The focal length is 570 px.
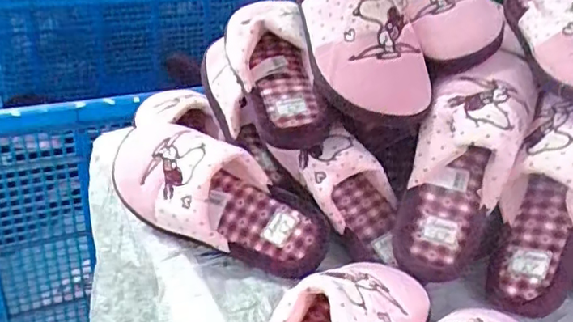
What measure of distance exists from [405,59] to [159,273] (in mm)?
313

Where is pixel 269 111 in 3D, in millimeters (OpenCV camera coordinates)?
(-17, -50, 576)

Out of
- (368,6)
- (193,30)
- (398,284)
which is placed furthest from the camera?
(193,30)

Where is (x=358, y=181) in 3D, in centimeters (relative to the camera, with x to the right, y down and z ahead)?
(7.6, 2.2, 60.4)

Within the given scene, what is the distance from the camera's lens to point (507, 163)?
1.691 ft

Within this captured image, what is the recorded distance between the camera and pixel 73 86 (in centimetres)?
154.8

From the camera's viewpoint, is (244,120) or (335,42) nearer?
(335,42)

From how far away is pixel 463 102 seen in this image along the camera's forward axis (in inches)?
21.05

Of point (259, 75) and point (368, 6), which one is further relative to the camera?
point (259, 75)

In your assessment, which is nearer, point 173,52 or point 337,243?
point 337,243

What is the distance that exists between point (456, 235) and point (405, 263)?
0.054 meters

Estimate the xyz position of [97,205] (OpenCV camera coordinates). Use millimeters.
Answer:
(-225, 52, 680)

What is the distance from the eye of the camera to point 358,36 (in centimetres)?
54.3

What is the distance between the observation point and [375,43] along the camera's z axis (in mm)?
540

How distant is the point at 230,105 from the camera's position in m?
0.655

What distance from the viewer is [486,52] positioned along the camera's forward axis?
565 millimetres

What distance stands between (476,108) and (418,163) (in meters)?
0.073

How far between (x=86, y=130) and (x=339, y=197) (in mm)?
440

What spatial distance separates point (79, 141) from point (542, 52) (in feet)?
2.068

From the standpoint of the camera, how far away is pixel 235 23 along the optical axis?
2.237 ft

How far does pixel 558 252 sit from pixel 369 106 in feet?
0.718

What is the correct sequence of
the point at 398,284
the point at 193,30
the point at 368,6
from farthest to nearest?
the point at 193,30
the point at 368,6
the point at 398,284

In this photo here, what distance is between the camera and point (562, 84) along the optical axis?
20.54 inches
